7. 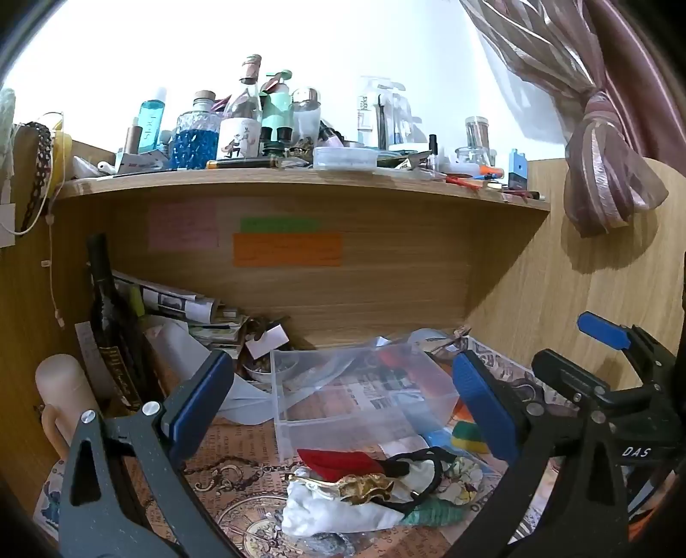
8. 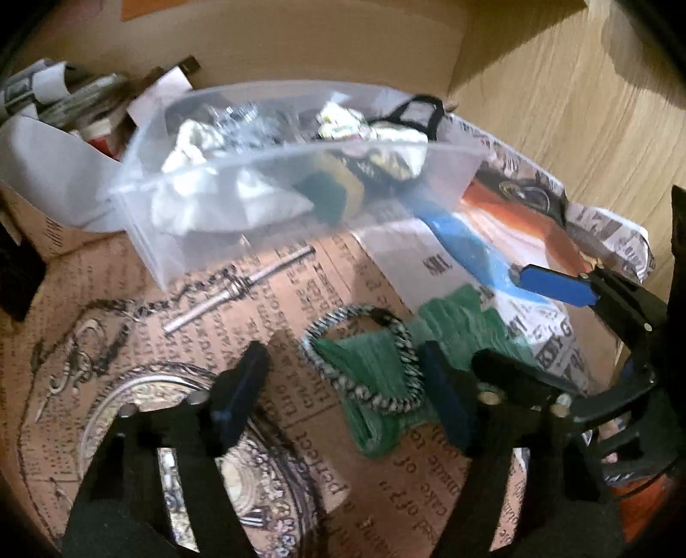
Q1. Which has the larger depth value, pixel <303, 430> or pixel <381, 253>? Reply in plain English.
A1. Seen from the camera, of pixel <303, 430> and pixel <381, 253> the further one is pixel <381, 253>.

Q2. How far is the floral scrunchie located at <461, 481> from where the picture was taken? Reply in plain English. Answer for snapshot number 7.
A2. From the lens, the floral scrunchie located at <461, 481> is about 0.210 m away.

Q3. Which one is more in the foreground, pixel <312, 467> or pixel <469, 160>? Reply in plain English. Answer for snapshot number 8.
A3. From the camera's viewpoint, the closer of pixel <312, 467> and pixel <469, 160> is pixel <312, 467>.

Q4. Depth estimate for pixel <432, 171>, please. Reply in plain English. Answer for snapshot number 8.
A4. Pixel <432, 171> appears at a camera distance of 0.169 m.

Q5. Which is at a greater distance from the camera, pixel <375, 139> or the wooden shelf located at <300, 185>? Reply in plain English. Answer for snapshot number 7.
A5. Of pixel <375, 139> and the wooden shelf located at <300, 185>, the one with the larger depth is pixel <375, 139>.

